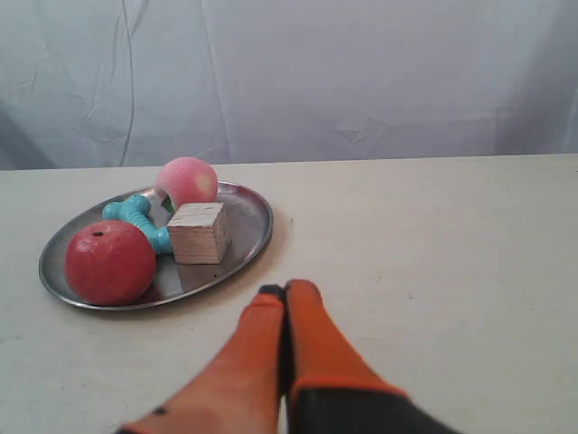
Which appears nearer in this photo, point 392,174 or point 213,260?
point 213,260

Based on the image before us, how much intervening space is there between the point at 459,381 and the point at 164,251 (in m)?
0.331

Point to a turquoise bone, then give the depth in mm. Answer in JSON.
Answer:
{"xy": [136, 216], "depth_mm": 553}

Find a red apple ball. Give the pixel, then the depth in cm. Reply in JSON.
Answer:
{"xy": [109, 262], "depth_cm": 41.3}

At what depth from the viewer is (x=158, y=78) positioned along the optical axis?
81.1 cm

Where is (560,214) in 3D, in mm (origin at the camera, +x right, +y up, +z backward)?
(313, -19, -516)

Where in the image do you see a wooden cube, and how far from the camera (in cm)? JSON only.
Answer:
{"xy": [197, 231], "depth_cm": 47.3}

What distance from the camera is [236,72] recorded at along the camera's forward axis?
0.783 meters

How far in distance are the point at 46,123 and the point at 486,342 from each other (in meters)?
0.880

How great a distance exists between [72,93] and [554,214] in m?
0.824

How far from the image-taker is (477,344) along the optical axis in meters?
0.362

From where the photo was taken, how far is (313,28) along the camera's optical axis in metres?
0.726

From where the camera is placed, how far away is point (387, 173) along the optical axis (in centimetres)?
65.5

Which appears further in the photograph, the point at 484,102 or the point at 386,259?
the point at 484,102

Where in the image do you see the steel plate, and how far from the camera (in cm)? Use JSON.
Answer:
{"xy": [248, 237], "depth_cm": 53.1}

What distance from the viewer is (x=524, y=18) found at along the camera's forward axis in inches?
26.68

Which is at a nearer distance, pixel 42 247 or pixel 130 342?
pixel 130 342

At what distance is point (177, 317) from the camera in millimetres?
422

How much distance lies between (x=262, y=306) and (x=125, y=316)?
0.373 metres

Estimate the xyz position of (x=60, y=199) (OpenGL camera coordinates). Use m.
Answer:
(-0.344, -0.002, -0.677)

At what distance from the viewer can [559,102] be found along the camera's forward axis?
2.410 ft
